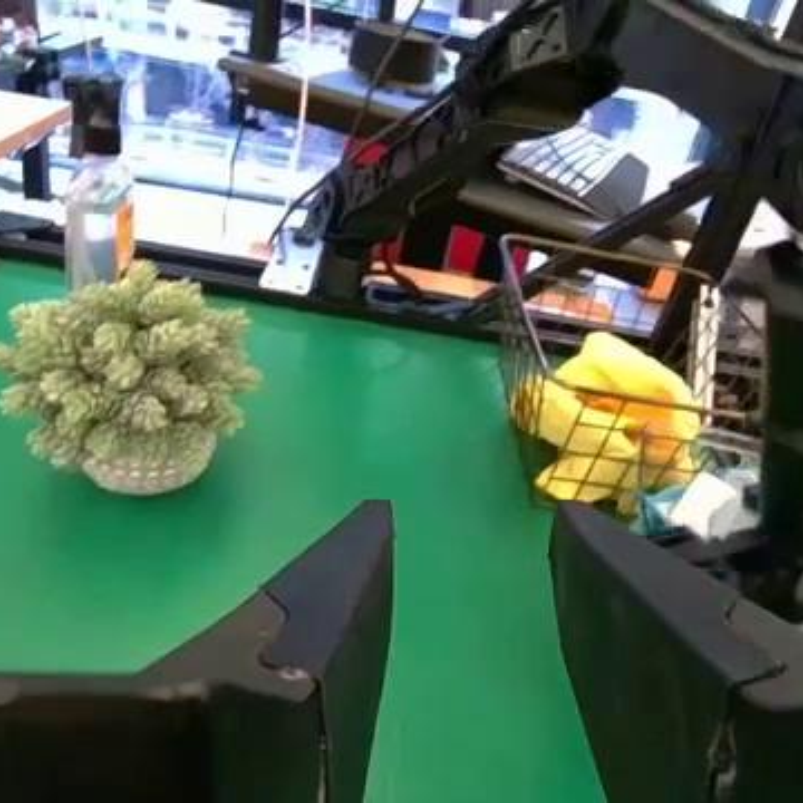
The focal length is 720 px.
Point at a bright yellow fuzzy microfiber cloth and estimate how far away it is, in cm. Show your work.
Position in the image: (618, 436)
Opposite edges: (535, 484), (679, 377)
Size in pixels = √((679 − 535)² + (484 − 377)²) = 179 px
Real size ≈ 13.6 cm
Depth = focal length × real size ÷ size in pixels = 720 × 13.6 ÷ 179 = 54.7 cm
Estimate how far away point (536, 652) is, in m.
0.442
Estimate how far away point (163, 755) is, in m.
0.036
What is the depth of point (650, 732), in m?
0.070
